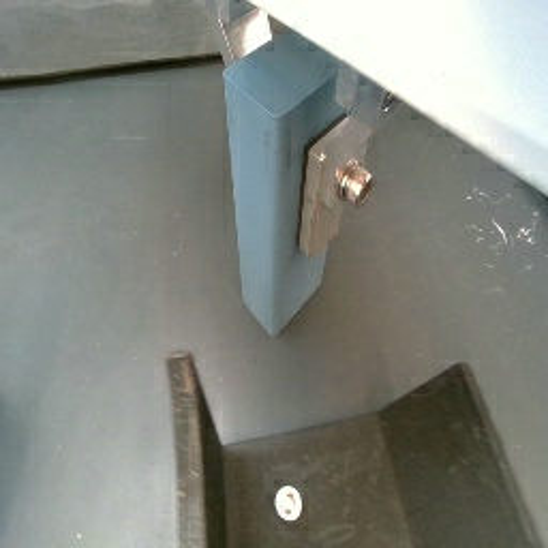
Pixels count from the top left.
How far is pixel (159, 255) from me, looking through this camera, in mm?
201
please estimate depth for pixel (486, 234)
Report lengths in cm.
20.6
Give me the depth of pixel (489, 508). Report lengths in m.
0.111
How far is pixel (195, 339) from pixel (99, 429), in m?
0.054
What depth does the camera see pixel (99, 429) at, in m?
0.156
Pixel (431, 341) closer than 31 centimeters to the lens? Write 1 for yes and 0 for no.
1
